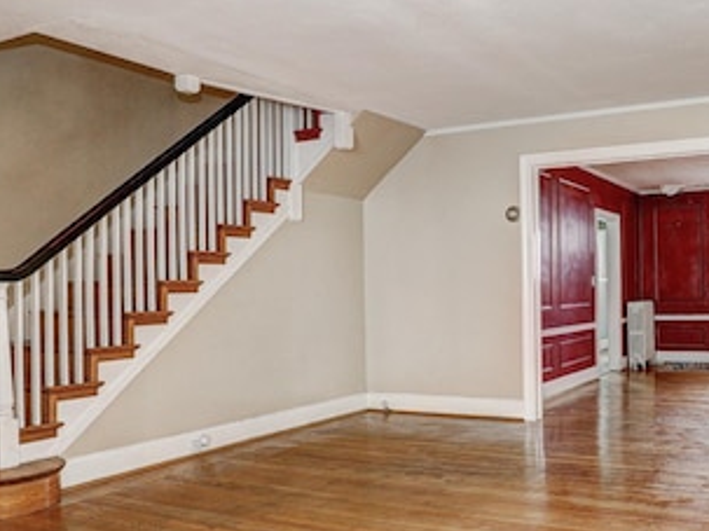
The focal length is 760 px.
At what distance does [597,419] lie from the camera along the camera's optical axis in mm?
6086

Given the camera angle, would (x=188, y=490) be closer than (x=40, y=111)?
Yes

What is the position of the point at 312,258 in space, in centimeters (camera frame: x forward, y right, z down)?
(649, -31, -6)

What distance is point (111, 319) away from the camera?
5367 millimetres

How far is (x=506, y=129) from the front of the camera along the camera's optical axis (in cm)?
626

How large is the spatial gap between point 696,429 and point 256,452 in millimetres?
3269

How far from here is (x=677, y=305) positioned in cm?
1031

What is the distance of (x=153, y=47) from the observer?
4.50m

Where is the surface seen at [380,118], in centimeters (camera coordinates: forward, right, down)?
(613, 23, -117)

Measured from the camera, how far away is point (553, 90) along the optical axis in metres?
5.19

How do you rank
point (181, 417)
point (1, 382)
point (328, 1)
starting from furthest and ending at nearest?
point (181, 417) → point (1, 382) → point (328, 1)

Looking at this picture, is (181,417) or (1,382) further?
(181,417)

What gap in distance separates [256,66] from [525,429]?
329 centimetres

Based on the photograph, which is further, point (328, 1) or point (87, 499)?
point (87, 499)

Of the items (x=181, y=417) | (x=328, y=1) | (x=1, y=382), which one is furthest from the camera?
(x=181, y=417)

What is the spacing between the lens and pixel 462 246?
6.49m

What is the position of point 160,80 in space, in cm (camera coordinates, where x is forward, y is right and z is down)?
(681, -157, -155)

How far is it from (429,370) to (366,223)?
1468 mm

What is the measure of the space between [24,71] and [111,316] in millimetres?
1867

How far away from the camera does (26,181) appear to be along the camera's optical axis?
229 inches

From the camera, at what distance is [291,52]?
14.8 ft

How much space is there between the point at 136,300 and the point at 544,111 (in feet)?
10.7

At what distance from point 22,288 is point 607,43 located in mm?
3535
